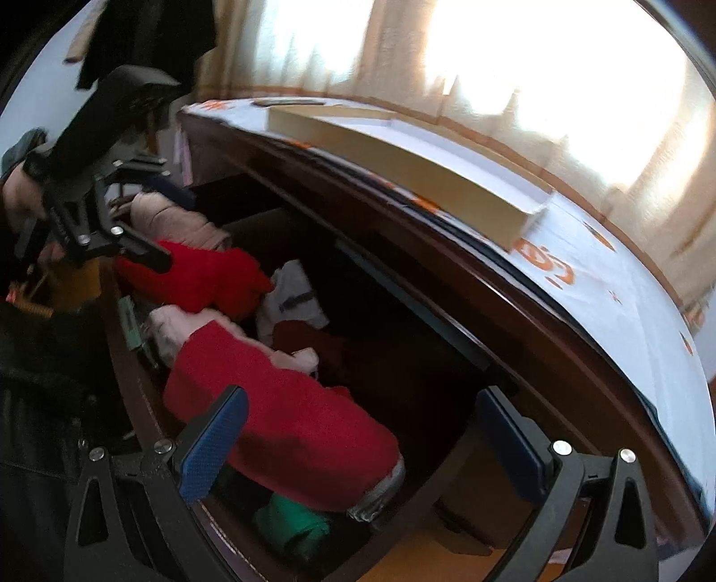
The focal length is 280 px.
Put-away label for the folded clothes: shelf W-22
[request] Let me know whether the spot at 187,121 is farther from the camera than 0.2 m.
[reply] yes
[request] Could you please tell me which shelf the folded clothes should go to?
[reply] Shelf W-22
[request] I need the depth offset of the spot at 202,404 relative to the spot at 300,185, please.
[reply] approximately -0.081 m
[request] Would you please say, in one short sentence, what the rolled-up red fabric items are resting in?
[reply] They are resting in an open, dark brown drawer.
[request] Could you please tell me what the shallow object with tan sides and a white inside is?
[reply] An open box or box lid
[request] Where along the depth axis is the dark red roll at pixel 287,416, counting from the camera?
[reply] approximately 0.134 m
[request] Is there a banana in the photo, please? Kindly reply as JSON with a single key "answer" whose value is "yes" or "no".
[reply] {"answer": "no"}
